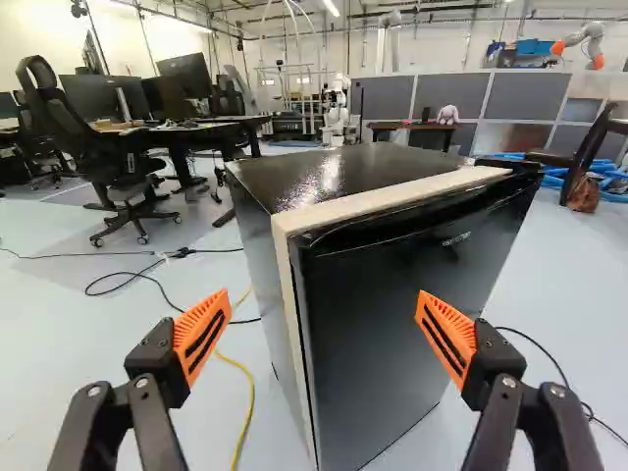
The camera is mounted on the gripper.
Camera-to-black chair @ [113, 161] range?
1.44 meters

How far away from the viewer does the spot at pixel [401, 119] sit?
3.09 meters

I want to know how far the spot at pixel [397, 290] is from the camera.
0.32 meters

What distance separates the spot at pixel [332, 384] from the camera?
0.36 meters

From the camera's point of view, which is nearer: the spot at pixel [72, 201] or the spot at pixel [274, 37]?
The spot at pixel [72, 201]

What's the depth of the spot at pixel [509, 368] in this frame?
0.11 meters

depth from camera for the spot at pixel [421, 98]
2.94 meters

